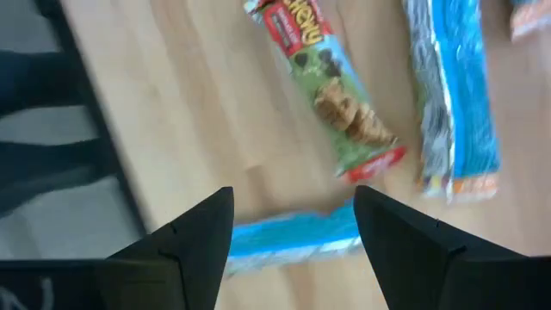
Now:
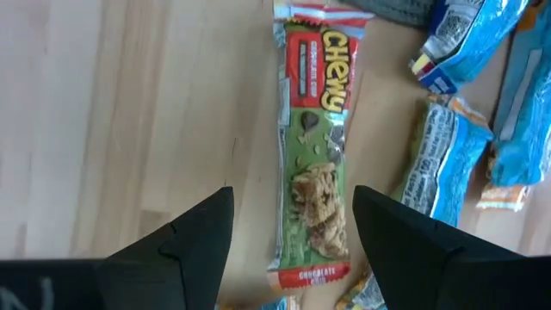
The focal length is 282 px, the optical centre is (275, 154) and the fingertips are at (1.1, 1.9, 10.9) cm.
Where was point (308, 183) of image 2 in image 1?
[324, 100]
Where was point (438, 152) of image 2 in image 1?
[421, 16]
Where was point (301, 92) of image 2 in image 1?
[287, 45]
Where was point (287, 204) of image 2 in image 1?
[321, 118]
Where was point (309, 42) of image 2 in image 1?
[277, 11]
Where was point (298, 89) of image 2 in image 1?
[284, 45]
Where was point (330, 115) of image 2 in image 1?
[314, 47]
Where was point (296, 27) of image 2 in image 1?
[265, 8]
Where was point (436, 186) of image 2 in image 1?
[433, 45]
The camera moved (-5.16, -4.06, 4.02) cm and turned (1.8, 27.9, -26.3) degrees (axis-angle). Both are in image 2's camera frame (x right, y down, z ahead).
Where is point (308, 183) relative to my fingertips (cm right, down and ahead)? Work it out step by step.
In image 1: (324, 100)
Lens distortion: small
Corrected for the turn = (324, 100) rotated by (-1.8, -27.9, 26.3) degrees = (206, 104)
Disparity in x = 206 - 308 = -102 px
Pixels from centre = 206 - 275 = -69 px
Depth = (focal length * move right - pixels from centre * move ahead) / disparity = (282 * (-5.16) - (-69) * 4.02) / (-102) = (-1455.12 - (-277.38)) / (-102) = -1177.74 / (-102) = 11.5 cm
Right of the camera = (x - centre x) * depth / focal length = (308 - 275) * 11.5 / 282 = 1.3 cm
Down from the camera = (y - centre y) * depth / focal length = (183 - 154) * 11.5 / 282 = 1.2 cm
Offset = (right, down, depth) - fingertips = (1.3, 1.2, 11.5) - (1.1, 1.9, 10.9) = (0.2, -0.7, 0.6) cm
If I closed now, would that point be between the fingertips? maybe
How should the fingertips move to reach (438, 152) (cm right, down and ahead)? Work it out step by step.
In image 1: (421, 16)
Lens distortion: small
Corrected for the turn = (421, 16) rotated by (-1.8, -27.9, 26.3) degrees = (311, 84)
Disparity in x = 311 - 438 = -127 px
Pixels from centre = 311 - 275 = 36 px
Depth = (focal length * move right - pixels from centre * move ahead) / disparity = (282 * (-5.16) - 36 * 4.02) / (-127) = (-1455.12 - 144.72) / (-127) = -1599.84 / (-127) = 12.6 cm
Right of the camera = (x - centre x) * depth / focal length = (438 - 275) * 12.6 / 282 = 7.3 cm
Down from the camera = (y - centre y) * depth / focal length = (152 - 154) * 12.6 / 282 = -0.1 cm
Offset = (right, down, depth) - fingertips = (7.3, -0.1, 12.6) - (1.1, 1.9, 10.9) = (6.2, -2.0, 1.7) cm
If I closed now, would that point be between the fingertips? no
